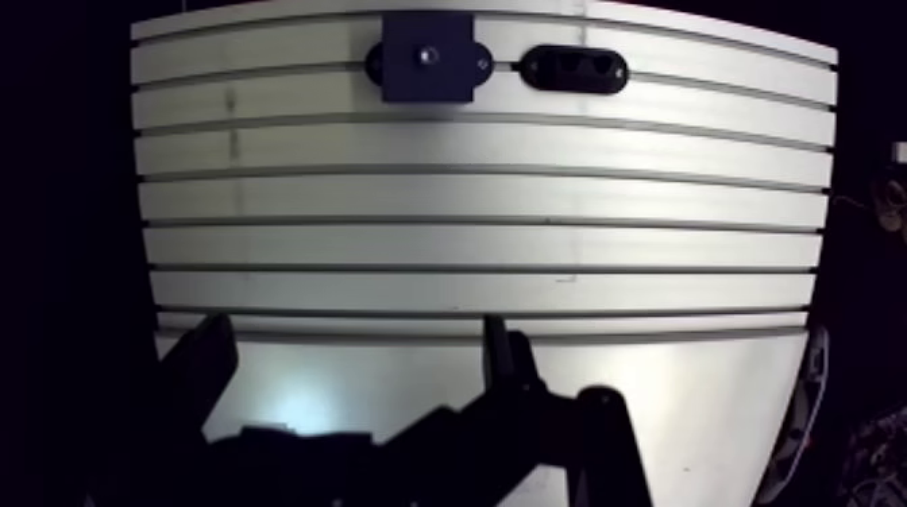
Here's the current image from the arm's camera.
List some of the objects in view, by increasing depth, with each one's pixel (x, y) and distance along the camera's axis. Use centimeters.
- black oval plastic part: [570, 69]; 43.1 cm
- black oval plastic part: [483, 70]; 45.0 cm

